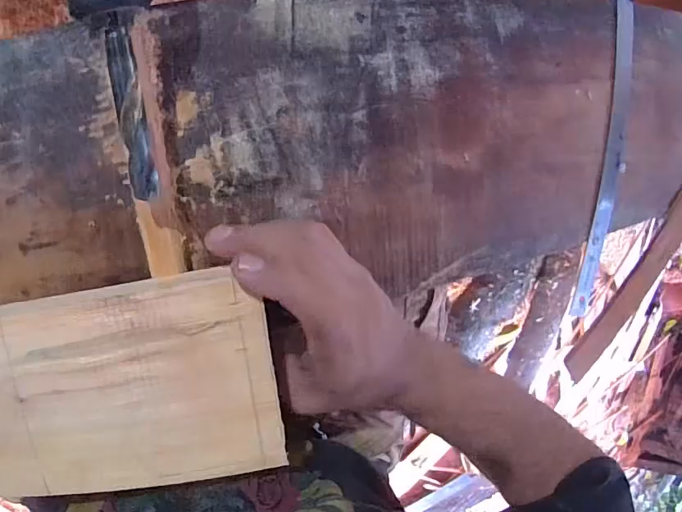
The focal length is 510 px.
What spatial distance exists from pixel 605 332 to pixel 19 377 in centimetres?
51.6

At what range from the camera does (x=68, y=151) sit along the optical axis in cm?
26.7

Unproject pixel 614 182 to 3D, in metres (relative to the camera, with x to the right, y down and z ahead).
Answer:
(0.264, -0.065, 0.424)

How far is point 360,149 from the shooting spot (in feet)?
1.090

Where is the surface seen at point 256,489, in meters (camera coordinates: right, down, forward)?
(-0.048, 0.153, 0.304)

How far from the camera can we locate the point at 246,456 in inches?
10.36

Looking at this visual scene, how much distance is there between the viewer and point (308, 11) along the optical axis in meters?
0.296

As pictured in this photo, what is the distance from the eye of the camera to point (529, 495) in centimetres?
35.6

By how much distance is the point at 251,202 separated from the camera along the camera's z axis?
0.316 meters

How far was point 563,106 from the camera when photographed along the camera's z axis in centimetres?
38.4

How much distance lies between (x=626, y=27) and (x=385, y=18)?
26.9cm

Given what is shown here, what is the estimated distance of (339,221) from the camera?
0.339m

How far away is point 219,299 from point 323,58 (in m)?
0.167

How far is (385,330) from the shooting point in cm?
30.1

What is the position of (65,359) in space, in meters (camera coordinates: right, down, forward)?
(-0.142, 0.056, 0.233)
